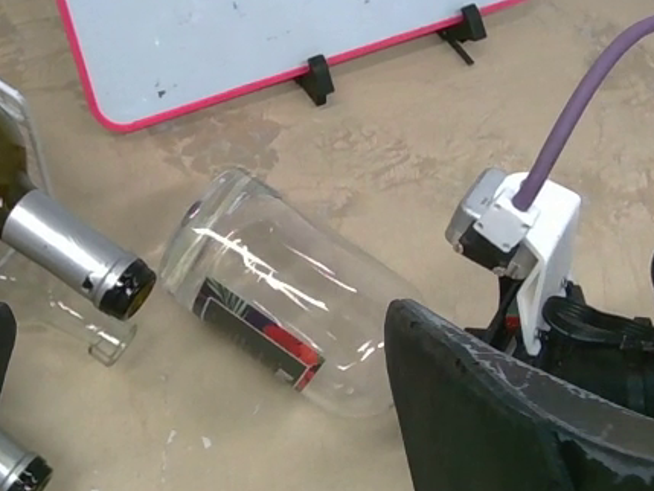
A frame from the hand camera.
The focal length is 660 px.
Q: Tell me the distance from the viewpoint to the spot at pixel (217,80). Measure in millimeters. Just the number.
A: 480
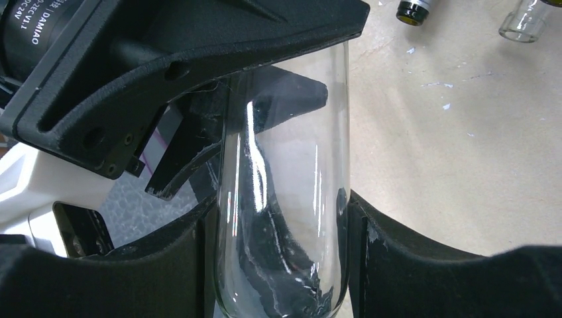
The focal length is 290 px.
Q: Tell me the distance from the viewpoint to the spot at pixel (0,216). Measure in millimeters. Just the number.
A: 111
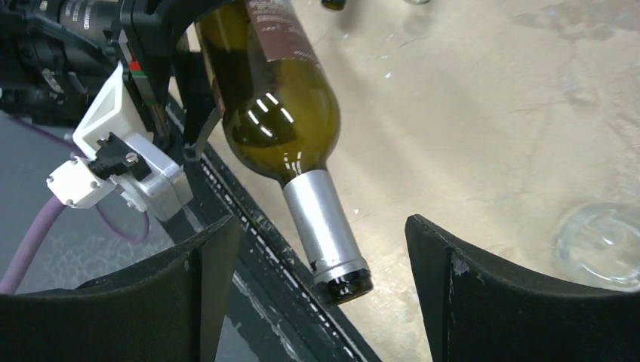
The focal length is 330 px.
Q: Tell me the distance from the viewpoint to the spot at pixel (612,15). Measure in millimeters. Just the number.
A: 323
